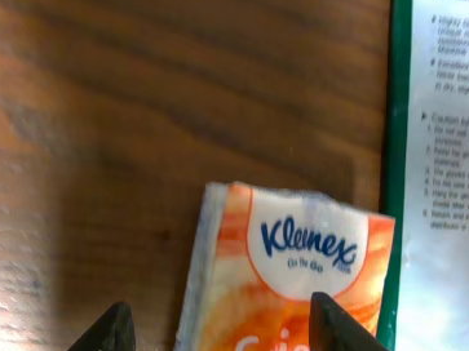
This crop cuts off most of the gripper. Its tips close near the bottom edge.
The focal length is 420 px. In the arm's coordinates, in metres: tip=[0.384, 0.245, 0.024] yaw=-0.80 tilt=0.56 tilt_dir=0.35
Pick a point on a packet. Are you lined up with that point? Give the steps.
Packet: pixel (288, 245)
Spot straight below the gripper: (208, 332)
Gap right in the image ≈ 0.020 m
Gap up in the image ≈ 0.019 m
Image right, in the arm's axes = (cos(yaw), sin(yaw)) = (cos(-0.80), sin(-0.80)) = (0.697, -0.717)
Image up, in the arm's axes = (-sin(yaw), cos(yaw)) = (0.717, 0.697)
Move = gap right × image right + gap up × image up = 0.020 × (0.697, -0.717) + 0.019 × (0.717, 0.697) = (0.028, -0.001) m
Target = tip + move = (0.384, 0.245) + (0.028, -0.001) = (0.412, 0.244) m
Length of the move = √(0.028² + (-0.001)²) = 0.028 m
Lined up (within 0.02 m)? 0.028 ≥ 0.02, so no
